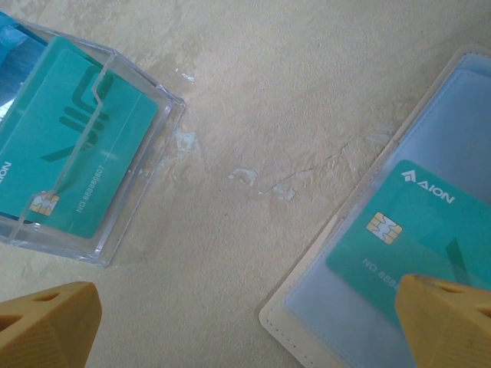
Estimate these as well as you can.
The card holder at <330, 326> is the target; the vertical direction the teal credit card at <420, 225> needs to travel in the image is down.
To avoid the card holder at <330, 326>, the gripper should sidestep left.
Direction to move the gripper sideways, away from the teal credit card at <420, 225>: left.
